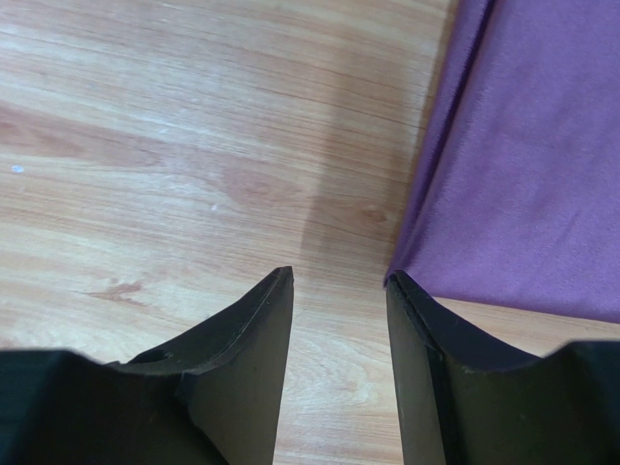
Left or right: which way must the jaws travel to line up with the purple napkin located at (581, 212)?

Right

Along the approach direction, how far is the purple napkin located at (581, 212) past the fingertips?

Approx. 1.0 inches

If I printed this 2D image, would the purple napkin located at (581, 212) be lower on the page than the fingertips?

No

